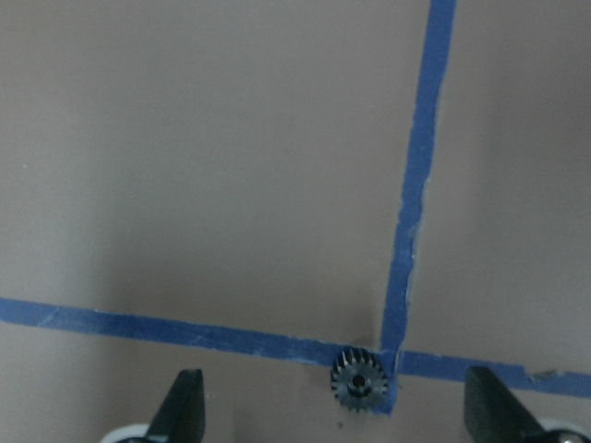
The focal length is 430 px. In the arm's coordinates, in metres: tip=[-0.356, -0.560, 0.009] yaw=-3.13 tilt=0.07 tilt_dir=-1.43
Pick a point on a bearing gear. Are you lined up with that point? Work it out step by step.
Bearing gear: at (357, 377)
Where the gripper would land: (329, 365)
Offset right in the picture: about 0.011 m
Offset up in the picture: about -0.004 m
Picture right, in the arm's axes = (cos(yaw), sin(yaw)) = (cos(-3.13), sin(-3.13)) = (-1.000, -0.012)
Picture up, in the arm's axes = (-sin(yaw), cos(yaw)) = (0.012, -1.000)
Move = offset right * picture right + offset up * picture up = 0.011 * (-1.000, -0.012) + (-0.004) * (0.012, -1.000) = (-0.011, 0.004) m
Goal = tip + move = (-0.356, -0.560) + (-0.011, 0.004) = (-0.367, -0.556) m
Distance to move = sqrt((-0.011)^2 + 0.004^2) = 0.012 m
Lined up (within 0.02 m)? 0.012 < 0.02, so yes
